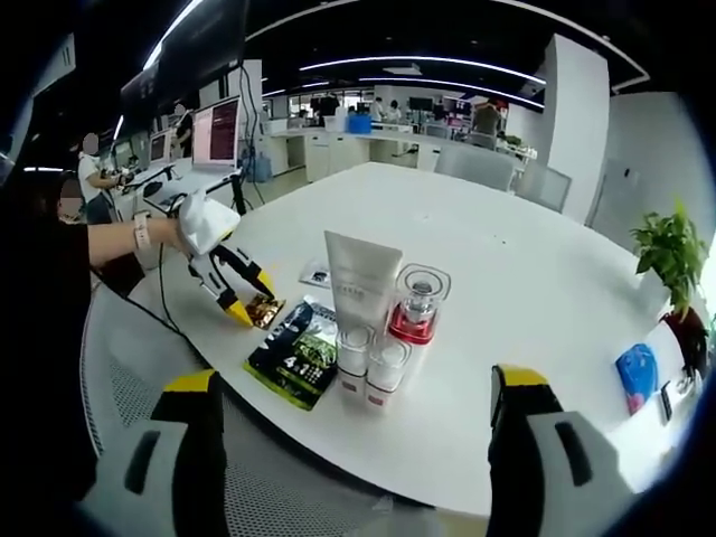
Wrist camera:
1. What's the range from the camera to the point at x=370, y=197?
29.1 inches
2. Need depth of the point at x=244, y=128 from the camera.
129.1 inches
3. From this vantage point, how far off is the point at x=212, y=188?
20.9 inches
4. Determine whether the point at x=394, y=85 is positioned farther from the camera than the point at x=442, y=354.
yes
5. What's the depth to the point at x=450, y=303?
14.2 inches
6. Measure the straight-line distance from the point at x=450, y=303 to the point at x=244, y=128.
173.0 inches
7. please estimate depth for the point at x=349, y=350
6.8 inches
